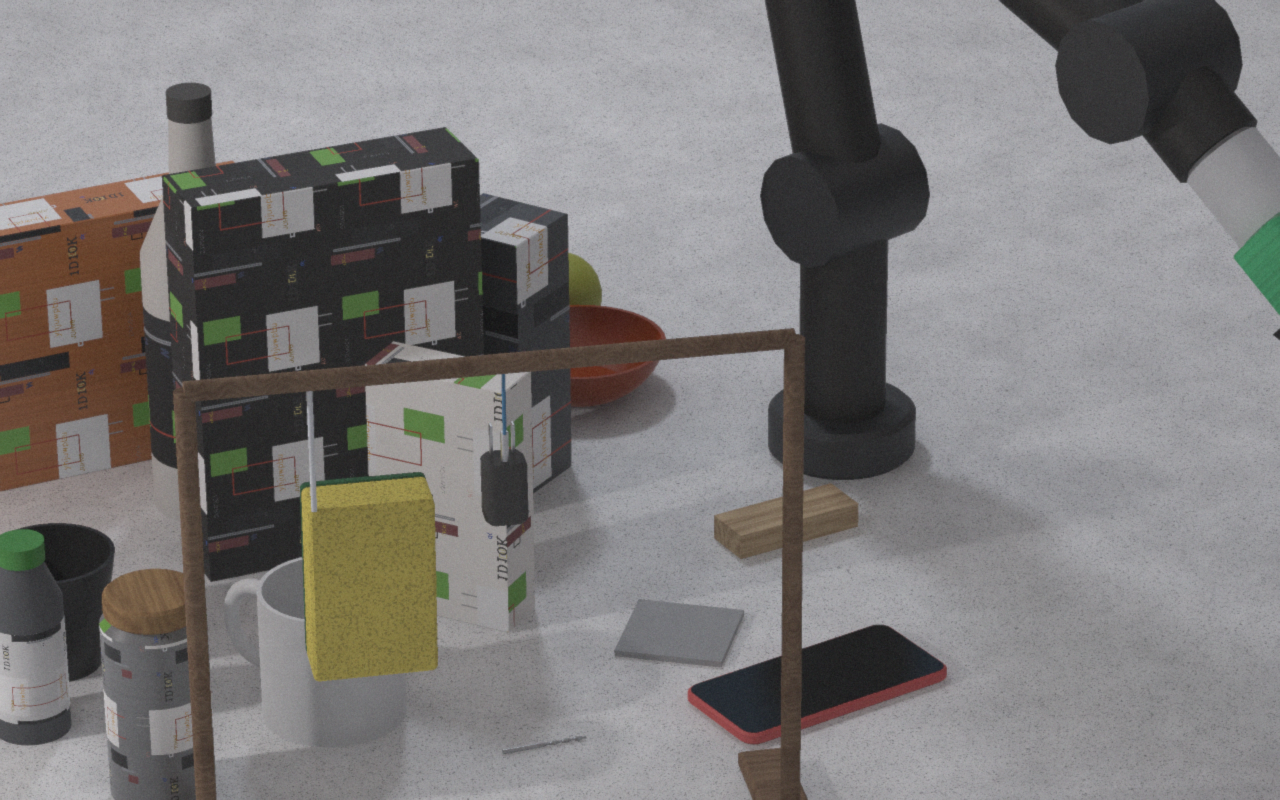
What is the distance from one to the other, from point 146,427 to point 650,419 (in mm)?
356

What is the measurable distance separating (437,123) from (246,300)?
801 millimetres

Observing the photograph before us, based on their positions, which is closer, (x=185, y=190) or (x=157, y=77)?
(x=185, y=190)

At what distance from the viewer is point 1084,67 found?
2.856m

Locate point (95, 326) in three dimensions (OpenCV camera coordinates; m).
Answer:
(-0.372, -0.050, 3.179)

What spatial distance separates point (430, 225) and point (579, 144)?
718 mm

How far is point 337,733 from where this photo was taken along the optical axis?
2.880 metres

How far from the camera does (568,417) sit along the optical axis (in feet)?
10.523

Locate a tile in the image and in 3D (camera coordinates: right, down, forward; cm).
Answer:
[679, 633], at (2.5, 15.1, 300.3)

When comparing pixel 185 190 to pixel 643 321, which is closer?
pixel 185 190

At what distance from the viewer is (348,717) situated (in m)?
2.877

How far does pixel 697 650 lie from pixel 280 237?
0.377 metres

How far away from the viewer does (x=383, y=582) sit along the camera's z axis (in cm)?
266.4

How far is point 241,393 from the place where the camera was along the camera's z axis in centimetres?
259.1

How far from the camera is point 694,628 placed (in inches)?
118.47

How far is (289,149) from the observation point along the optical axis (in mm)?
3736

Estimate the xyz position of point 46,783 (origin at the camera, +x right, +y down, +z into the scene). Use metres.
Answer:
(-0.363, 0.235, 2.847)

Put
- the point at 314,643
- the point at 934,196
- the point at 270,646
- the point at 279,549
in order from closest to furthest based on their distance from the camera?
1. the point at 314,643
2. the point at 270,646
3. the point at 279,549
4. the point at 934,196

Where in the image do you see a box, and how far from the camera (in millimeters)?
(310, 302), 3023 millimeters
